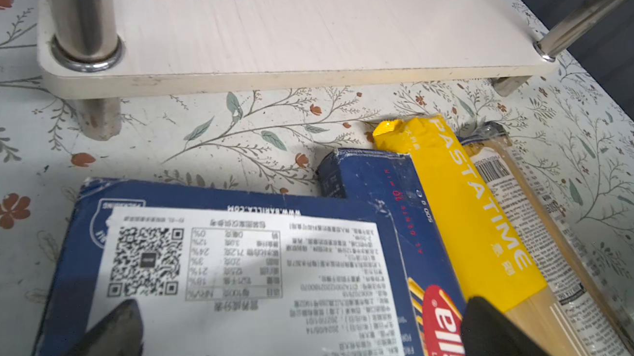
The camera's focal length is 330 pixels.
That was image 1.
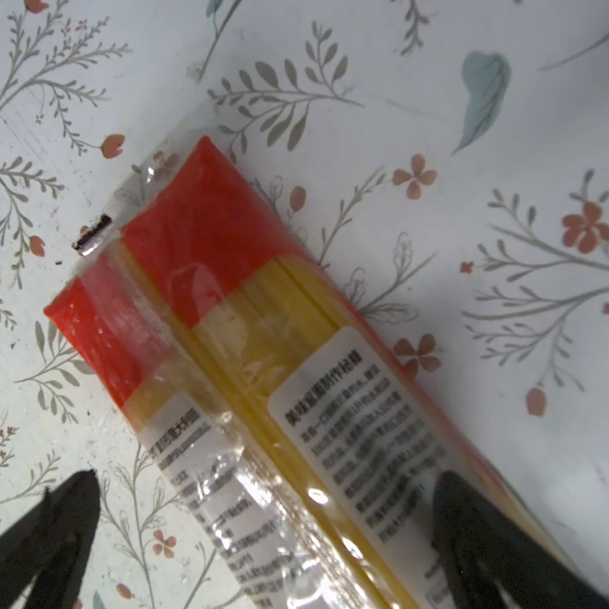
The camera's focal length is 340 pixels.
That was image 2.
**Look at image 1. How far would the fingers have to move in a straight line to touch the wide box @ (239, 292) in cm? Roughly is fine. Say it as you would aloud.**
three centimetres

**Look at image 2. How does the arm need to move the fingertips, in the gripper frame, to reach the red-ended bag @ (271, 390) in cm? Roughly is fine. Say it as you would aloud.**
right zero centimetres, up two centimetres, forward two centimetres

